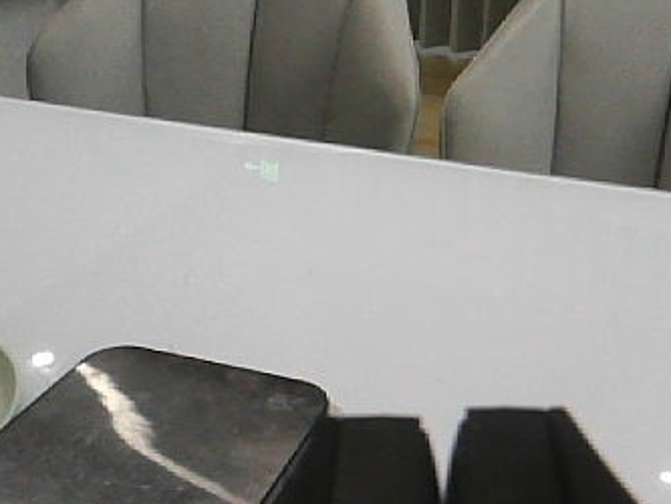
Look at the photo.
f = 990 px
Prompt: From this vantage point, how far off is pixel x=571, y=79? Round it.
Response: 45 inches.

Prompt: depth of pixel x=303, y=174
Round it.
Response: 35 inches.

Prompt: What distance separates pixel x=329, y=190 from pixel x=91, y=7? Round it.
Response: 21 inches.

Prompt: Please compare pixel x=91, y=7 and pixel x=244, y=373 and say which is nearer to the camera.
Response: Pixel x=244, y=373.

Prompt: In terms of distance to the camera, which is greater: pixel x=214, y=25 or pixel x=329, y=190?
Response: Pixel x=214, y=25.

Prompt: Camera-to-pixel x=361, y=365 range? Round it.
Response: 24 inches.

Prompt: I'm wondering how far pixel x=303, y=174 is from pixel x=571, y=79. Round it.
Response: 16 inches.

